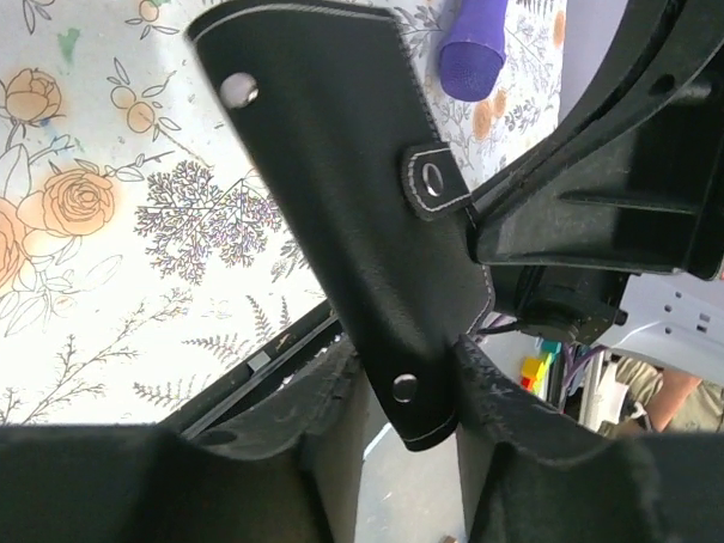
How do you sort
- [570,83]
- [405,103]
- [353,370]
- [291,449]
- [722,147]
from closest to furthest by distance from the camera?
[291,449], [353,370], [405,103], [722,147], [570,83]

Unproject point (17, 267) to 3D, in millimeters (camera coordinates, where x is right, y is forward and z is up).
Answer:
(-125, 200, 2)

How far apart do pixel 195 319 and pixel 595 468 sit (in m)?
0.25

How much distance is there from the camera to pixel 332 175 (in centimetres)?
10.9

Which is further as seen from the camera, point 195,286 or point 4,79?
point 195,286

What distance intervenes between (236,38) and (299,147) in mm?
24

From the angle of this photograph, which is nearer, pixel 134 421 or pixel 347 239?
pixel 347 239

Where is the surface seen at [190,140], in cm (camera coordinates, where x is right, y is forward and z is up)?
(-7.7, 24.4, 6.0)

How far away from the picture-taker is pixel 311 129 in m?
0.11

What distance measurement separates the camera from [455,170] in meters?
0.15

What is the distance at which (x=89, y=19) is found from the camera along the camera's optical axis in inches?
7.87

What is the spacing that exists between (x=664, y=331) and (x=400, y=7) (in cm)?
31.5

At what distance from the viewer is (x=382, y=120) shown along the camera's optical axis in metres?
0.12

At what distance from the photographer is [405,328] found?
118mm

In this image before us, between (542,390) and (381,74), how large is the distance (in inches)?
35.50

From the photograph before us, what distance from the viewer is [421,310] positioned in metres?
0.12

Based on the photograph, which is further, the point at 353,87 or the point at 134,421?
the point at 134,421

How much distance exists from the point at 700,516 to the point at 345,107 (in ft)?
0.33

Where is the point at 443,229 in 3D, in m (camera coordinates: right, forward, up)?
(0.023, 0.145, 0.012)

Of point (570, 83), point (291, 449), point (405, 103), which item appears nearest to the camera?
point (291, 449)

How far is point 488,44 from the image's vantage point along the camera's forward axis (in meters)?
0.37

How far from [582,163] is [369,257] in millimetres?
93

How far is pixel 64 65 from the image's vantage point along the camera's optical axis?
197 millimetres
